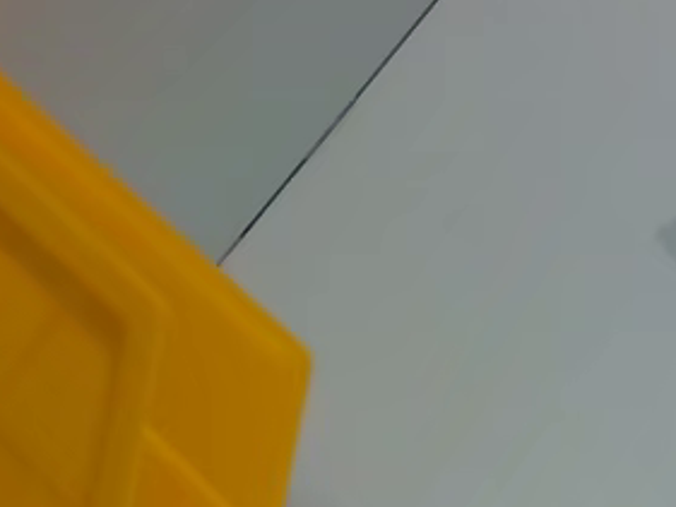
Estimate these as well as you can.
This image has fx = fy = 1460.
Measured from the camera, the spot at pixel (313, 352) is 85 centimeters away.
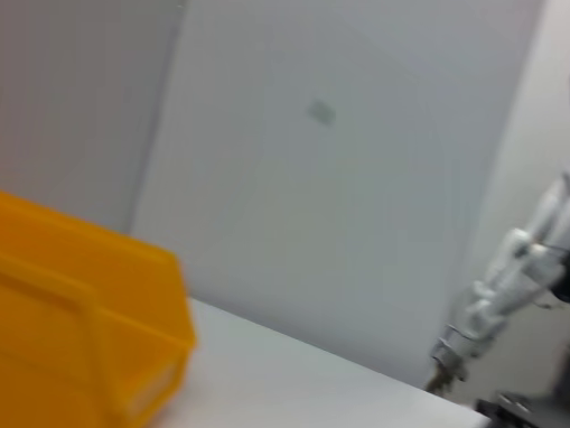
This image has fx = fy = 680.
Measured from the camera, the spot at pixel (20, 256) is 54 centimeters away.
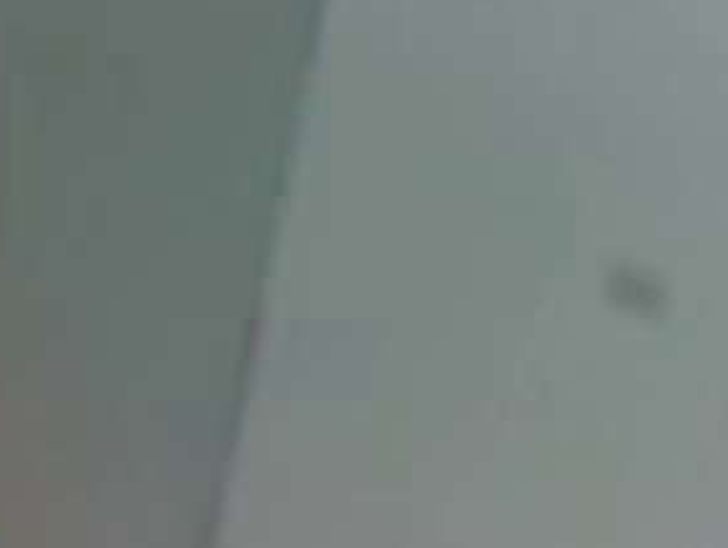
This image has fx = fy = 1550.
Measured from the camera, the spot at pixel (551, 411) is 81 centimeters away.
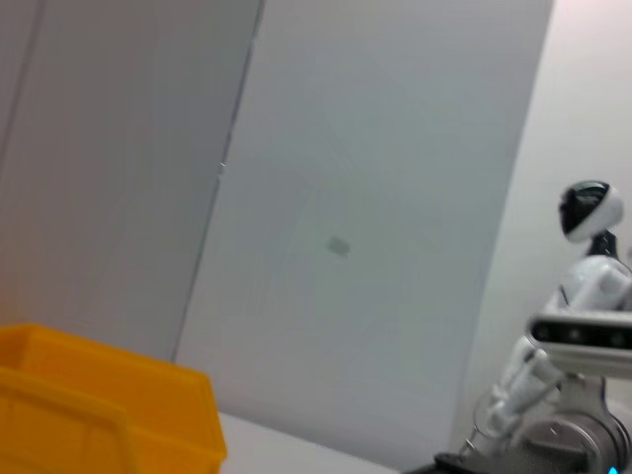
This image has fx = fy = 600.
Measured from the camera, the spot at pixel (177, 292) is 85 centimeters away.
